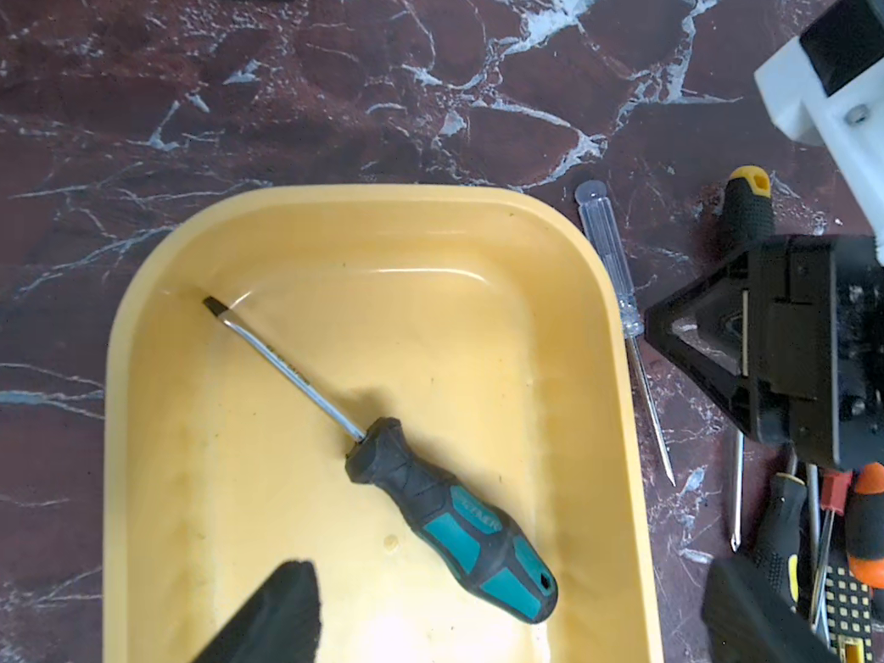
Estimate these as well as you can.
Question: Give the straight-line distance between the screwdriver at 480,542 and the tool tip.
Answer: around 0.131 meters

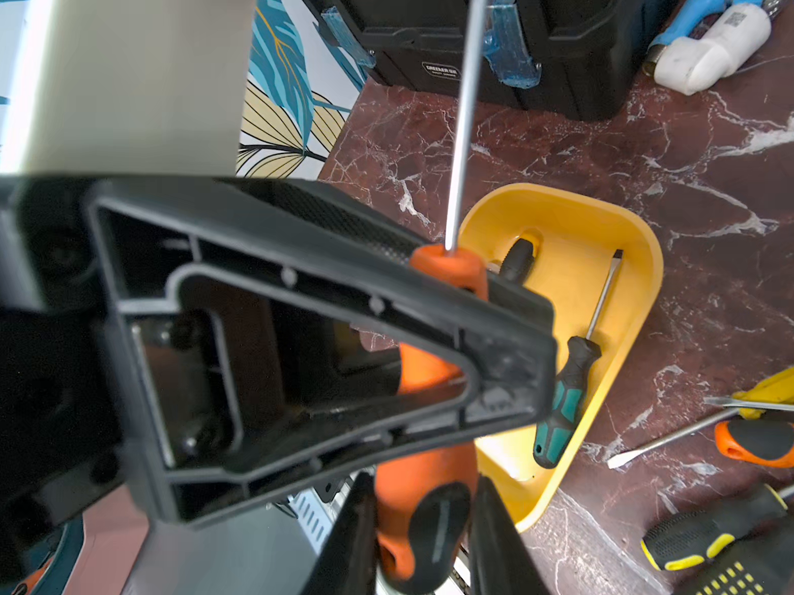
Question: Give the straight-line distance between the orange screwdriver at 426,483 and the tool tip.
Answer: around 0.026 meters

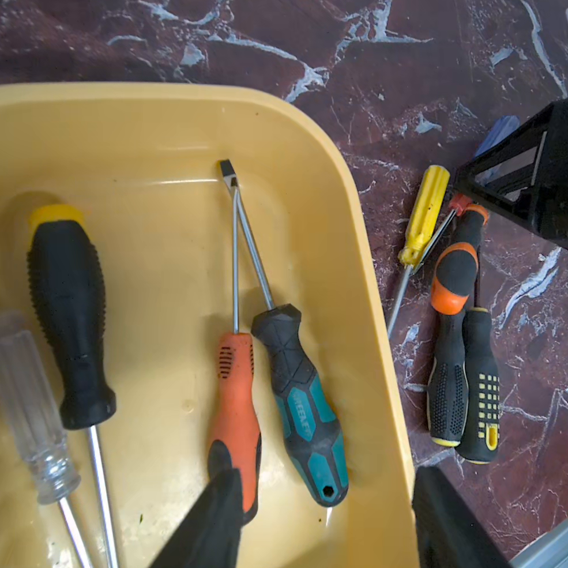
Question: Give the straight-line distance between the yellow-handled screwdriver at 437,177 and the tool tip.
Answer: around 0.211 meters

